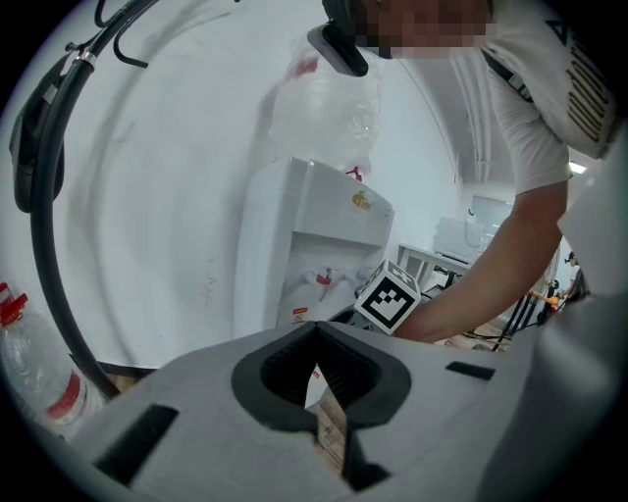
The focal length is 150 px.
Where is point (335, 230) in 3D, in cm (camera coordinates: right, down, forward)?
(3.3, -3.0, 23.1)

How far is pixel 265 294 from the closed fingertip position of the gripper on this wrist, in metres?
0.128

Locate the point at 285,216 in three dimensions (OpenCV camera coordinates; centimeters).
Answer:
(-3.7, -4.3, 18.7)

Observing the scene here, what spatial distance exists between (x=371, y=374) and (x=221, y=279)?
484 millimetres

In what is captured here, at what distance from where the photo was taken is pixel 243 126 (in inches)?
13.12

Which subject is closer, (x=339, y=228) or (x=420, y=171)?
(x=339, y=228)

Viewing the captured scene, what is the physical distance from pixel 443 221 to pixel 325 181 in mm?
1071

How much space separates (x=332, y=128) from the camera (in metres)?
0.243

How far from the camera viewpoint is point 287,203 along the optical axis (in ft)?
0.600

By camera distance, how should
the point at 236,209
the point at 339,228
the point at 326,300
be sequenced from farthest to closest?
the point at 236,209, the point at 326,300, the point at 339,228

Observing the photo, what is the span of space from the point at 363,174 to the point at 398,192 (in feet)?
2.503

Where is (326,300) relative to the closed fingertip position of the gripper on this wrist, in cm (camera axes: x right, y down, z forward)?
(2.0, 6.1, 21.2)

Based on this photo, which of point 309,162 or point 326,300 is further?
point 326,300

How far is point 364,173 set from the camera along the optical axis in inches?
11.46

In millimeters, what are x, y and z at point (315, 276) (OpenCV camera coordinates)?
(3, 50, 264)

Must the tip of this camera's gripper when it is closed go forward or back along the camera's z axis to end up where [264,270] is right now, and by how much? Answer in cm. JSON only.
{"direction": "forward", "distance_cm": 10.0}

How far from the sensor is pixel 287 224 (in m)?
0.191

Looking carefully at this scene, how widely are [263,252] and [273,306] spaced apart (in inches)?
3.38

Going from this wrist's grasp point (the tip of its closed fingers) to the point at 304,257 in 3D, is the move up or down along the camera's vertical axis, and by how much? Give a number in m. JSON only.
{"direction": "up", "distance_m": 0.040}

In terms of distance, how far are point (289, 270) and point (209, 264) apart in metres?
0.305

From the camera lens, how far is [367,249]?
33.3cm

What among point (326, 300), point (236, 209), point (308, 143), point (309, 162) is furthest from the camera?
point (236, 209)

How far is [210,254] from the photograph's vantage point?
0.382 m

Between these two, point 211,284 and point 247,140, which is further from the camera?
point 211,284

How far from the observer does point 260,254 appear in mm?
226

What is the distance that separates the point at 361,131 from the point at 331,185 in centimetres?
17.9

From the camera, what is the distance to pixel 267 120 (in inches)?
13.81
